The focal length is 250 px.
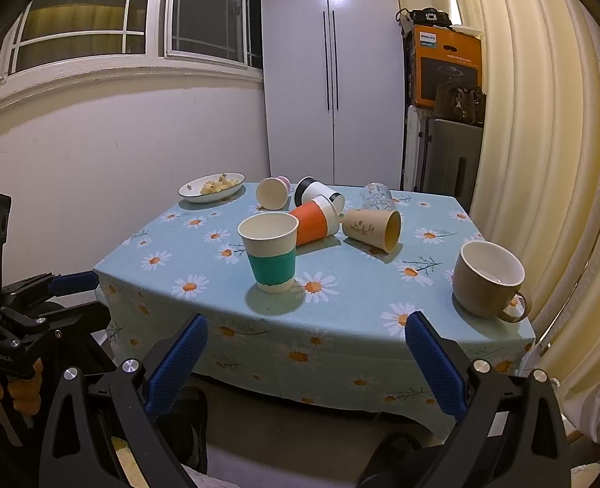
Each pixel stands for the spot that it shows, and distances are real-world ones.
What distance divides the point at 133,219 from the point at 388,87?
1.67 metres

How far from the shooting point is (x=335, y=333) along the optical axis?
0.27m

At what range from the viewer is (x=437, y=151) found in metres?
1.06

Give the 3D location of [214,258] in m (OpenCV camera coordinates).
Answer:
(-0.148, 0.024, 0.409)

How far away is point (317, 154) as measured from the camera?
5.703 ft

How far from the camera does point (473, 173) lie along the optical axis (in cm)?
102.9

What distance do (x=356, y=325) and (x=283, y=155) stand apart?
1.73 m

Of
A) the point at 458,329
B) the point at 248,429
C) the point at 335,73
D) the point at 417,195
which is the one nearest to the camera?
the point at 458,329

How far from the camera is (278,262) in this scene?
0.30 m

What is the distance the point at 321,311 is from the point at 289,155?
168.9cm

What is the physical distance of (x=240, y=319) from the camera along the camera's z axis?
0.30m

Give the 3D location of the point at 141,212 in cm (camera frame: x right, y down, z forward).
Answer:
(-61.5, -12.4, 80.3)

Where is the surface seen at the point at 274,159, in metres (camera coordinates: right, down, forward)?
(-0.202, -0.663, 1.843)

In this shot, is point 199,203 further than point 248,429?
Yes

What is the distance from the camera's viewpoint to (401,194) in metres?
0.62

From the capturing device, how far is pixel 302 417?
517 mm

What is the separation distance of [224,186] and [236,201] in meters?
0.06

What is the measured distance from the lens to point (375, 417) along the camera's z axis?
495 mm

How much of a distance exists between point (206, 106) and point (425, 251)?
121.6 cm

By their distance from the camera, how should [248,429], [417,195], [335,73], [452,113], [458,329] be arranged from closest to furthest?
[458,329], [248,429], [417,195], [452,113], [335,73]

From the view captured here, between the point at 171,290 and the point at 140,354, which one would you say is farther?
the point at 140,354

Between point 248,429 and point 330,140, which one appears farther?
point 330,140

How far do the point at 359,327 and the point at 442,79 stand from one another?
148.2 cm
